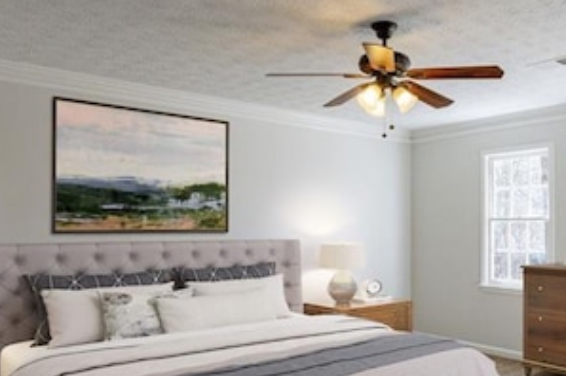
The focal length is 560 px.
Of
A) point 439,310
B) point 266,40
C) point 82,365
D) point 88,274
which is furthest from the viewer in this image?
point 439,310

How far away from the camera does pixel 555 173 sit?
5.31 m

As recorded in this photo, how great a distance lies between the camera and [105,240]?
4.79 m

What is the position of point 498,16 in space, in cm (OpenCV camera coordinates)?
(124, -98, 315)

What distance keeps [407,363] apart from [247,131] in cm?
305

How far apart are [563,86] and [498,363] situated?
278 cm

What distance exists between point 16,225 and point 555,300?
4.40 m

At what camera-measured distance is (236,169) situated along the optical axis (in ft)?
17.9

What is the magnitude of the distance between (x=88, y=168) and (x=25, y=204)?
52cm

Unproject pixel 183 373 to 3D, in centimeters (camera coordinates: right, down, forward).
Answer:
(-50, 96, 295)

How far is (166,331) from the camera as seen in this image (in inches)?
155

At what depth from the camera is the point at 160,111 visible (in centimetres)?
509

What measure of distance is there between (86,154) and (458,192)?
3.84 m

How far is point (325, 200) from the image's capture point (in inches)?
237

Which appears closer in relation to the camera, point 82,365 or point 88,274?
point 82,365

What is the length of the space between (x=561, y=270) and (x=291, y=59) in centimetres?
291

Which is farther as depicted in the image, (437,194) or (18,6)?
(437,194)

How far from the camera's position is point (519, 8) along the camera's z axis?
303cm

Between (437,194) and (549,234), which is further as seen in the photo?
(437,194)

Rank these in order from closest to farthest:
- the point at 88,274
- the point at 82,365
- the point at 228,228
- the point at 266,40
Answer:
the point at 82,365, the point at 266,40, the point at 88,274, the point at 228,228

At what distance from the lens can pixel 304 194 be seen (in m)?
5.88

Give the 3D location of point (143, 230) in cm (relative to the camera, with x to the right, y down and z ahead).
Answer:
(-113, 38, 492)

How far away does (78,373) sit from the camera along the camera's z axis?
3.01 metres
